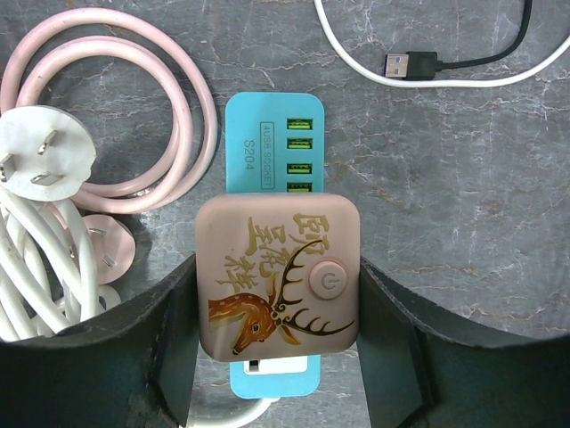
Q: When the gripper slides sideways to push the plug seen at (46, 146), which side of the gripper leads, right or left, from the camera's view?
A) left B) right
A: A
Q: Suppose the camera faces due south. Is the plug on the west or east side of the teal power strip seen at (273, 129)?
A) west B) east
A: B
